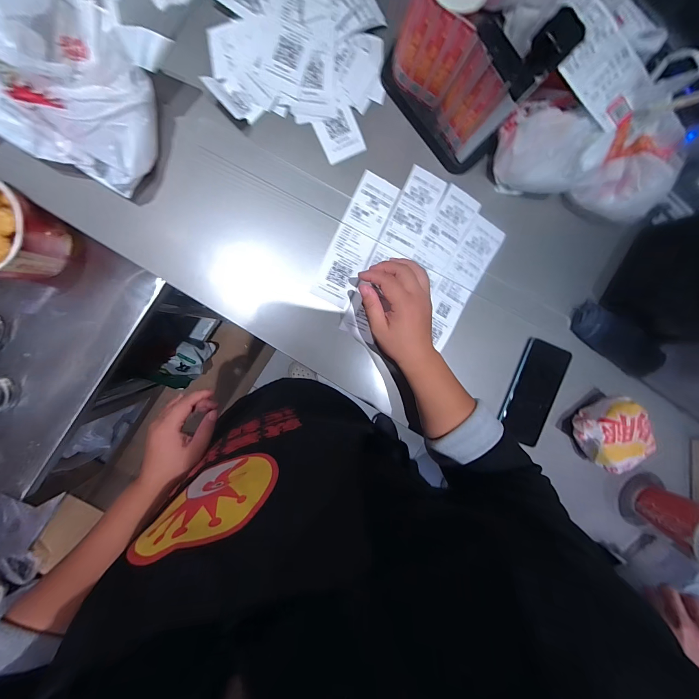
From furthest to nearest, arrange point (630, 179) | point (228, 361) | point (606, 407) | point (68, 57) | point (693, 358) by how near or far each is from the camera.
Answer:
point (228, 361)
point (693, 358)
point (606, 407)
point (630, 179)
point (68, 57)

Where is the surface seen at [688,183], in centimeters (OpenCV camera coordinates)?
(49.7, -24.4, 45.1)

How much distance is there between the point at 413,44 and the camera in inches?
13.66

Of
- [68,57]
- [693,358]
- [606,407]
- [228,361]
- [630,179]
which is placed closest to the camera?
[68,57]

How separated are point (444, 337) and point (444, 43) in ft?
1.10

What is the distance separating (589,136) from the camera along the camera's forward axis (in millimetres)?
363

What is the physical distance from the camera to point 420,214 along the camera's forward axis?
0.44 meters

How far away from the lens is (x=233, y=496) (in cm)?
24.0

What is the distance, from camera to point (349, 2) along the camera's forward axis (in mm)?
381

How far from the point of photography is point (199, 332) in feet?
3.30

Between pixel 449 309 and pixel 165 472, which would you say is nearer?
pixel 165 472

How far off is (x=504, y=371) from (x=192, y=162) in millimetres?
536

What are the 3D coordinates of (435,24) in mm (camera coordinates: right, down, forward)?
(88, -335, 316)

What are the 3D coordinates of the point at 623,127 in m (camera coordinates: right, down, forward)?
(0.320, -0.259, 0.358)

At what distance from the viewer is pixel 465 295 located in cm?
45.8

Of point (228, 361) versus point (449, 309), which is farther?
point (228, 361)

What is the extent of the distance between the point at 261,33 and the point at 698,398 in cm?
88.2

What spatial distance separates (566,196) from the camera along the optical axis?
449 mm

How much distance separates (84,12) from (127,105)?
0.09 metres

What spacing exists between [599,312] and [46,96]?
723 millimetres

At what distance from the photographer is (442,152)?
1.420 ft

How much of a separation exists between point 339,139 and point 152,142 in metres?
0.23

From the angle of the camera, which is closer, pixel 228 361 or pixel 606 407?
pixel 606 407
